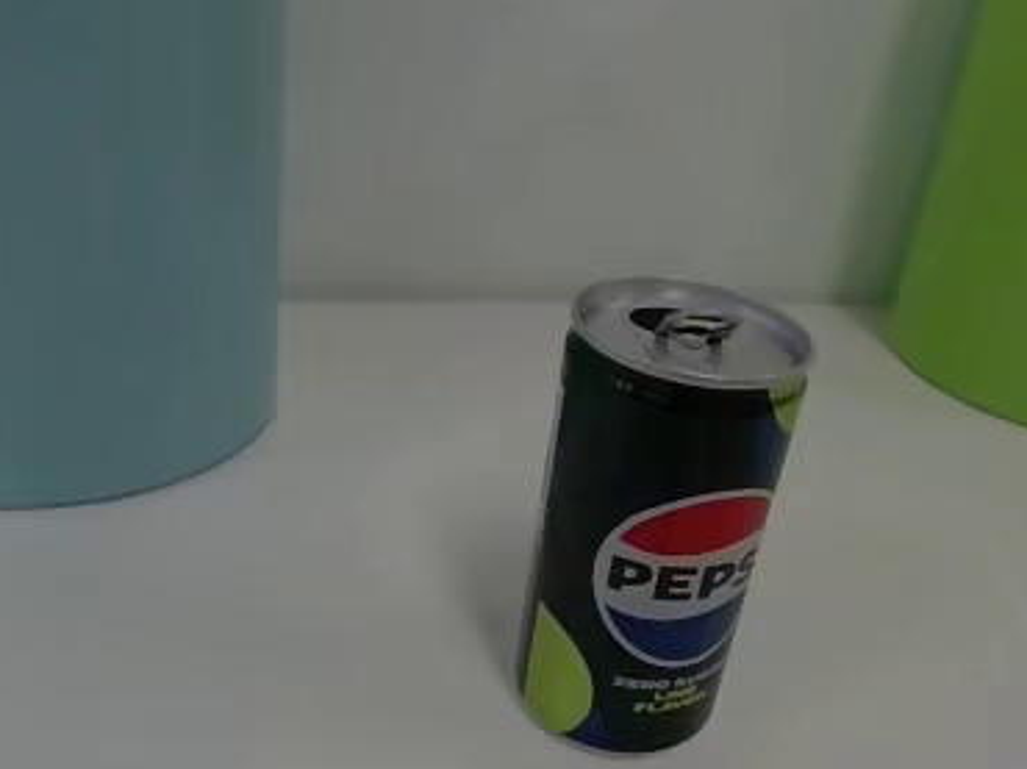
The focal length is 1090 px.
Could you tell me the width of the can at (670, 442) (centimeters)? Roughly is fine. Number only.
5

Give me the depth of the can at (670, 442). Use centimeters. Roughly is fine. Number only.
22

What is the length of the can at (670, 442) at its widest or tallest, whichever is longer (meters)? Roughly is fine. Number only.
0.11

